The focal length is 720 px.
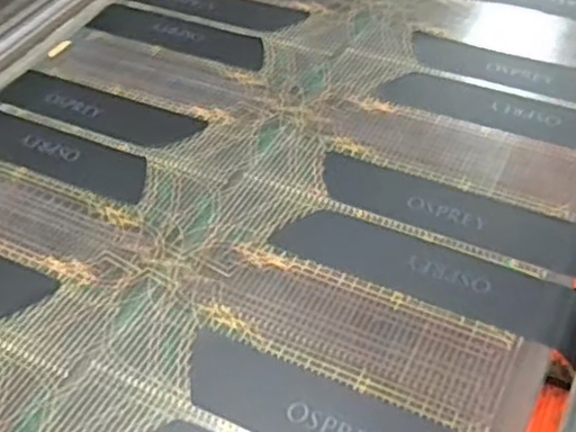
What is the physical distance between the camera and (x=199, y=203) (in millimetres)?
1140

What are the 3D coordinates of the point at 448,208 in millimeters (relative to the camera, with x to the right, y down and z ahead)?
(243, -11, 1077)

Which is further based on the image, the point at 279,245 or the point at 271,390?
the point at 279,245

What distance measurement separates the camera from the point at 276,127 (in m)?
1.250

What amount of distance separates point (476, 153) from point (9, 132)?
32.06 inches

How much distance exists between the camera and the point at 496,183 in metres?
1.121

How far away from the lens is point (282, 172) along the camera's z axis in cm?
117.2

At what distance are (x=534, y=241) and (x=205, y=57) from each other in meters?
0.725

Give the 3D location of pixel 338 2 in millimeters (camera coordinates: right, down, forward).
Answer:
(105, -447, 1497)

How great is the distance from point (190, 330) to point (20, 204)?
0.398 m

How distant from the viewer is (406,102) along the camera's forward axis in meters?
1.297

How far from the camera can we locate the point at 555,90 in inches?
51.27

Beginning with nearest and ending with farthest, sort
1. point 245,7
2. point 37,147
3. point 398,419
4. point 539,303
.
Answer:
point 398,419 → point 539,303 → point 37,147 → point 245,7

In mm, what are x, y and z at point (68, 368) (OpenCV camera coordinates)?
(-288, 200, 955)

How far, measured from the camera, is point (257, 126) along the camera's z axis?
125.8 cm

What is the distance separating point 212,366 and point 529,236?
490 mm

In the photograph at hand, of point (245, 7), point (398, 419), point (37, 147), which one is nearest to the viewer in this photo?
point (398, 419)

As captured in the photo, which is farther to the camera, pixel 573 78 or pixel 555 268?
pixel 573 78

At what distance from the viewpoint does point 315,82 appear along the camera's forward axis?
1.322m

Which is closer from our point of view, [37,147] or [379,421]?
[379,421]

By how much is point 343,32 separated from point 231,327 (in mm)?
716

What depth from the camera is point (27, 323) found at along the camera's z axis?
3.323 feet

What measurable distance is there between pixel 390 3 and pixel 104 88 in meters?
0.604
